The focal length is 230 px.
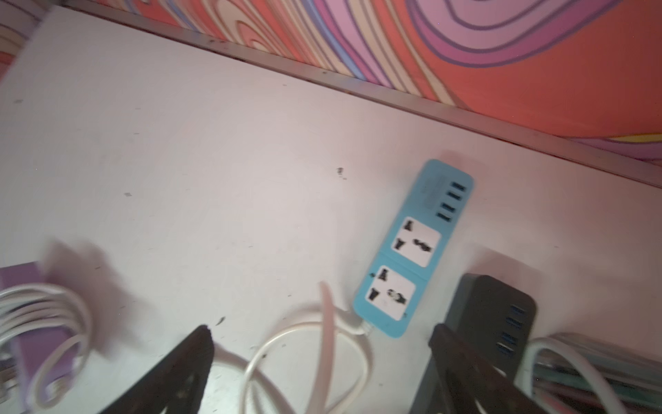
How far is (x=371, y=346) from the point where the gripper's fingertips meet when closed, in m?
0.163

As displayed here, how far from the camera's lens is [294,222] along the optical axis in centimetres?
27.1

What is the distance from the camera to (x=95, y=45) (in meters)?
0.406

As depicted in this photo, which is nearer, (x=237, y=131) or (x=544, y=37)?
(x=544, y=37)

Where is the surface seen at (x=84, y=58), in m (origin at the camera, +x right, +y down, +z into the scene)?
(-0.410, -0.241, 0.403)

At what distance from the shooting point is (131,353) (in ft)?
0.874

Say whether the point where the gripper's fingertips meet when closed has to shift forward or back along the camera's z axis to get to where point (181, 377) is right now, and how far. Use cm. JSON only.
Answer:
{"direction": "back", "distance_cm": 2.1}

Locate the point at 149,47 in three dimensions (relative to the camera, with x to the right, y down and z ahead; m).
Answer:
(-0.282, -0.245, 0.382)

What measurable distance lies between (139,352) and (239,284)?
13.7cm

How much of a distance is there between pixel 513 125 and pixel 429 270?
0.691ft

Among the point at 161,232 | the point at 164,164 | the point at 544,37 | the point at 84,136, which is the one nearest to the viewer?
the point at 544,37

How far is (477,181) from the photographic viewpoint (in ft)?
0.835

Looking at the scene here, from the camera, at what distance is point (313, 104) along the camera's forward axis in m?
0.306

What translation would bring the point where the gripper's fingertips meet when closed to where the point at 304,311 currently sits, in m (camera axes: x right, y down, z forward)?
(-0.017, 0.053, 0.150)

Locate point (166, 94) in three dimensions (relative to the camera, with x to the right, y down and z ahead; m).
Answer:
(-0.233, -0.159, 0.352)

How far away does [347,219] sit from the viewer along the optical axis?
26.2cm

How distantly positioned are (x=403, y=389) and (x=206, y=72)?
44.6 cm

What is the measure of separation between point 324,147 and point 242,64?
0.593 ft

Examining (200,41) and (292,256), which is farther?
(200,41)

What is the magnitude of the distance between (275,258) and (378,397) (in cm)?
16.1

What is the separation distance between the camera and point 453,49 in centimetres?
25.3

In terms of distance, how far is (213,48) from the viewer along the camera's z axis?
373mm

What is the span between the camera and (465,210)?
9.79 inches

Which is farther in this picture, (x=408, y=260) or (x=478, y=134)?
(x=478, y=134)

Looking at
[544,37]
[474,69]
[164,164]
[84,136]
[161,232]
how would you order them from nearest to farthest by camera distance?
[544,37] → [474,69] → [161,232] → [164,164] → [84,136]

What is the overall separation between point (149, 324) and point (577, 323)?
43.6cm

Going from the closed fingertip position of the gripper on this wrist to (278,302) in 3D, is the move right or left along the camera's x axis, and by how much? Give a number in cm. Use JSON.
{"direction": "left", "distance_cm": 4.6}
